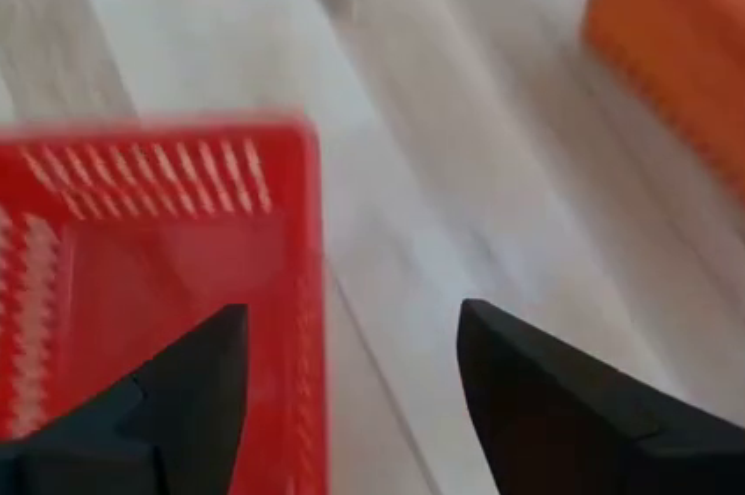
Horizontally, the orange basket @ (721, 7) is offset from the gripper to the right.
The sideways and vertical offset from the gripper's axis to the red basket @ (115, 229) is 8.3 cm left and 2.4 cm down.
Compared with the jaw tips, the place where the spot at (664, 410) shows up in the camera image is lower.
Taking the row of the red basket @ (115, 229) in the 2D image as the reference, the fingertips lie below it.
